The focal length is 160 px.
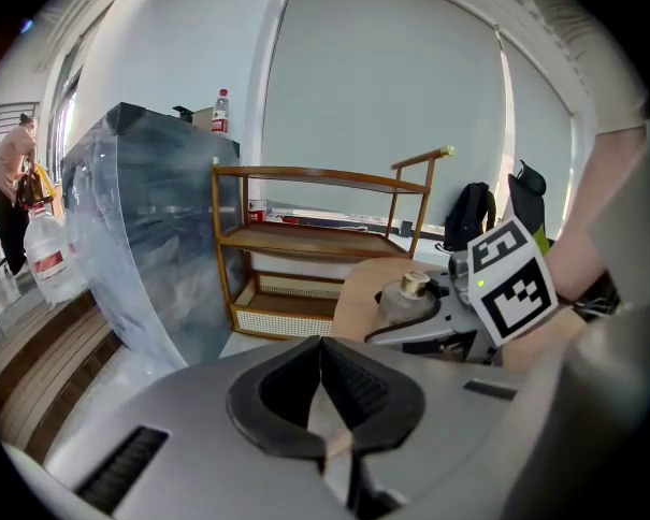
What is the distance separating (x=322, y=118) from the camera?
0.694 m

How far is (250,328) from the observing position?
0.653 m

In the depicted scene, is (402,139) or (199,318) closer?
(199,318)

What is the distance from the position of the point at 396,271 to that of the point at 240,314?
24.20 inches

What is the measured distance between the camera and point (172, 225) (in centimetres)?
30.9

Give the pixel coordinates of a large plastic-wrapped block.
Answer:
[147,230]

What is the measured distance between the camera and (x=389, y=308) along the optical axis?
0.551 feet

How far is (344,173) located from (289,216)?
665mm

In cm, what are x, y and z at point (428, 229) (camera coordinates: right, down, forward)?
(74.0, -21.7, 104.6)

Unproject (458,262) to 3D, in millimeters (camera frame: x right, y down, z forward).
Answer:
(130, 3, 134)

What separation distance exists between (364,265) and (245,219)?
59.9 centimetres

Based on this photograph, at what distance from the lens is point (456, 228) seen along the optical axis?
86.0 cm

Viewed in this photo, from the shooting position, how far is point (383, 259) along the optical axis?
472mm

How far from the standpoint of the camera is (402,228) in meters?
1.030

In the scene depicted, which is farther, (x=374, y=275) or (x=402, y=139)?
(x=402, y=139)

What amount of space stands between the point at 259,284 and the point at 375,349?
91.1cm

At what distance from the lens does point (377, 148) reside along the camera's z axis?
0.769 metres

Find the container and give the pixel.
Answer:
(412, 290)

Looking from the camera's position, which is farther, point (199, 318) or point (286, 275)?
point (286, 275)
